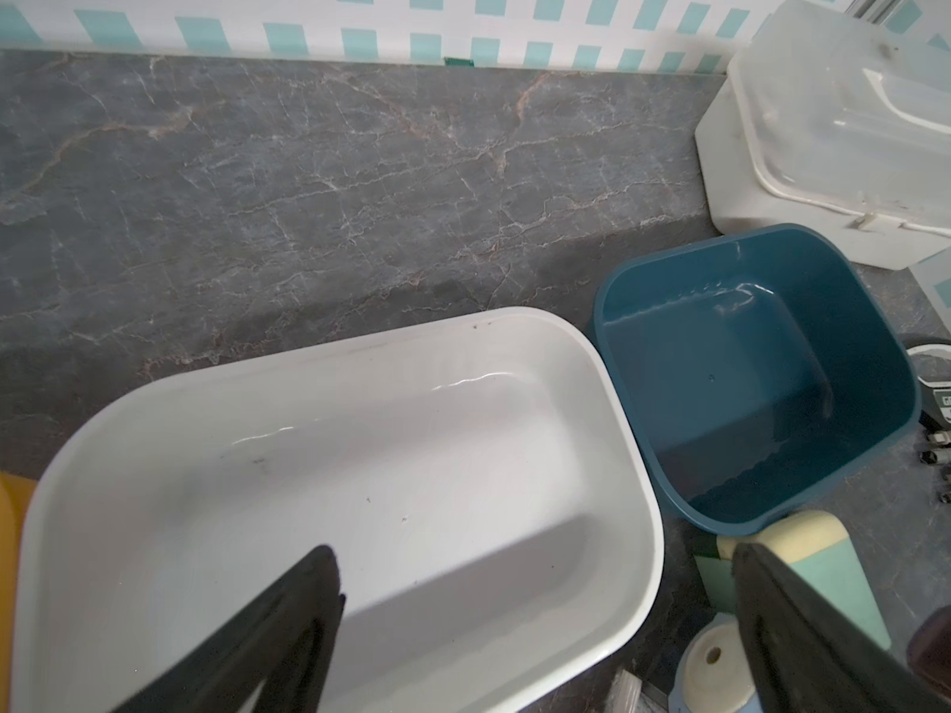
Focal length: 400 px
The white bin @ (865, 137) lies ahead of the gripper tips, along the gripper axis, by 10.3 in.
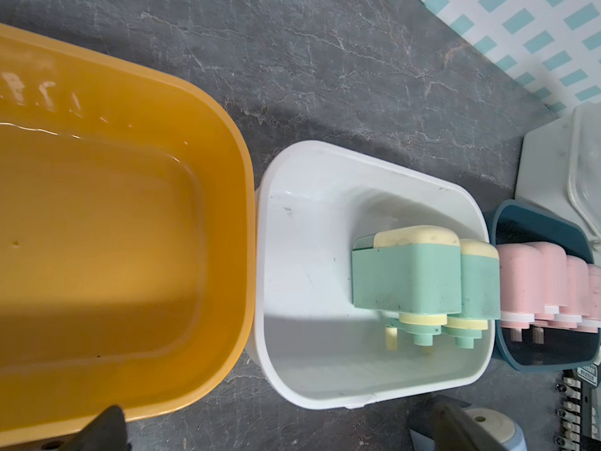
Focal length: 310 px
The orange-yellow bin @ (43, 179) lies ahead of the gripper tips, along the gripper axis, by 4.8 in.
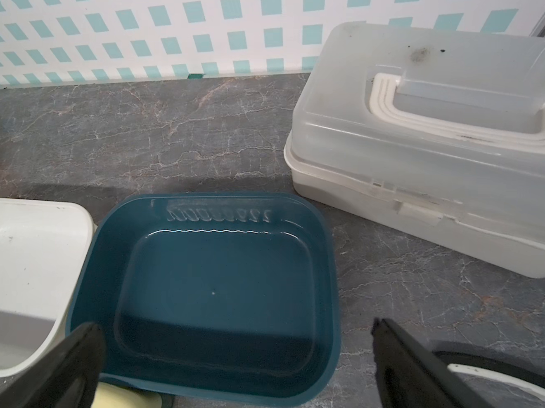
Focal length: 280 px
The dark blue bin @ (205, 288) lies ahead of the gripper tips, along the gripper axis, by 6.6 in.
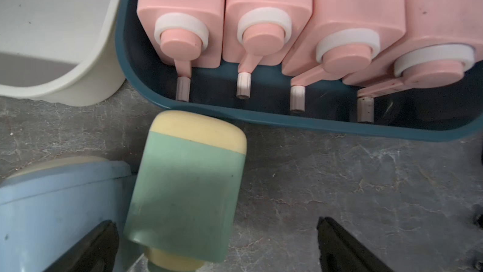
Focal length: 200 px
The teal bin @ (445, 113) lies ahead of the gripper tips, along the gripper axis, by 2.3 in.
